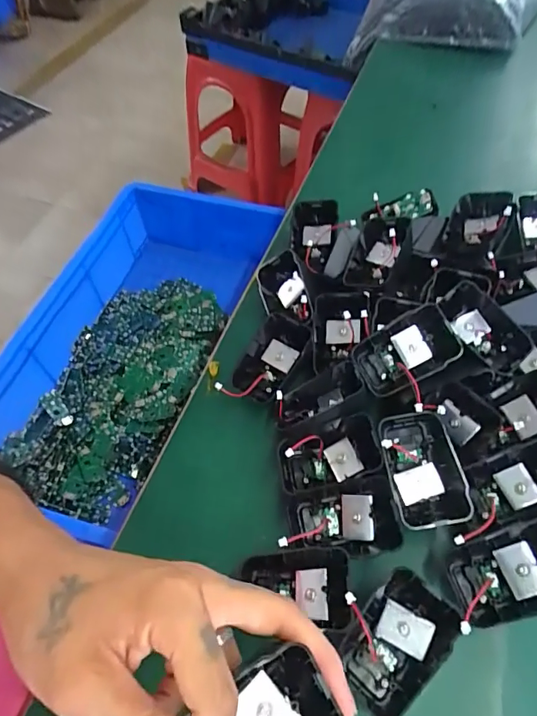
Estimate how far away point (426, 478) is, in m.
0.281
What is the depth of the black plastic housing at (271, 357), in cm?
36.2
